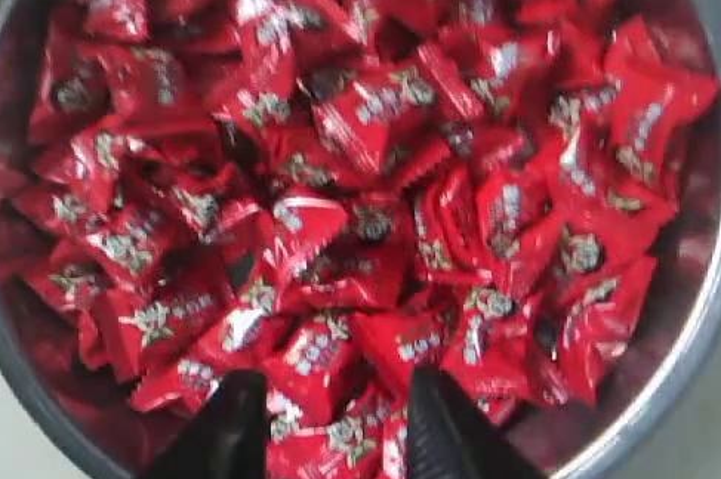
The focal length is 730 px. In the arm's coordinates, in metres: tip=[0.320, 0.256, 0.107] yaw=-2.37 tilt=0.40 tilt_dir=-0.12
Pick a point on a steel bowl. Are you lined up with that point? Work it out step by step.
Steel bowl: at (578, 442)
Where the gripper would land: (420, 315)
Offset right in the image ≈ 0.046 m
Offset up in the image ≈ -0.029 m
Image right, in the arm's axes = (cos(yaw), sin(yaw)) = (cos(-2.37), sin(-2.37)) = (-0.717, -0.697)
Image up, in the arm's axes = (-sin(yaw), cos(yaw)) = (0.697, -0.717)
Move = offset right × image right + offset up × image up = 0.046 × (-0.717, -0.697) + (-0.029) × (0.697, -0.717) = (-0.053, -0.011) m
New position = tip + move = (0.320, 0.256) + (-0.053, -0.011) = (0.267, 0.245) m
Length of the move = √((-0.053)² + (-0.011)²) = 0.054 m
Lined up (within 0.02 m)? 0.054 ≥ 0.02, so no
